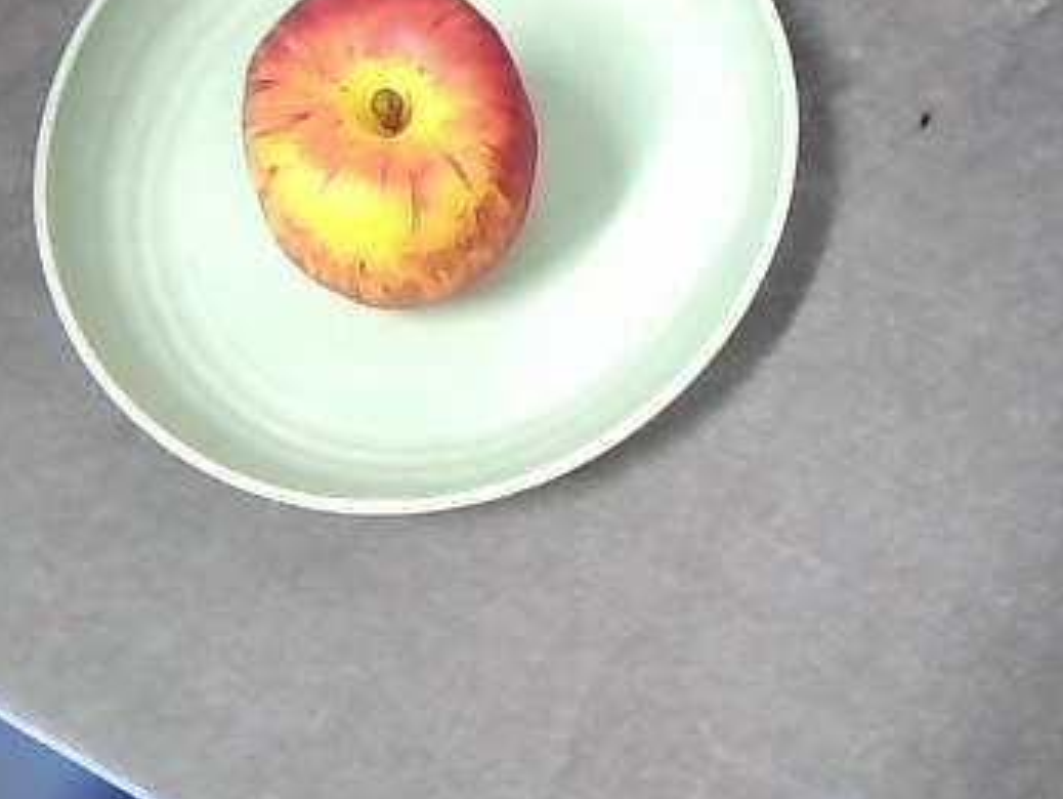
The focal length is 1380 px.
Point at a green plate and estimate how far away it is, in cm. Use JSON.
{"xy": [631, 10], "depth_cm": 38.1}
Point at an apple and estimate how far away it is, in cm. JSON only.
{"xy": [391, 142], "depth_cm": 31.3}
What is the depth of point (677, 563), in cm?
35.3
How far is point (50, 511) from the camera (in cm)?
37.5
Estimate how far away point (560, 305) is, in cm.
37.0
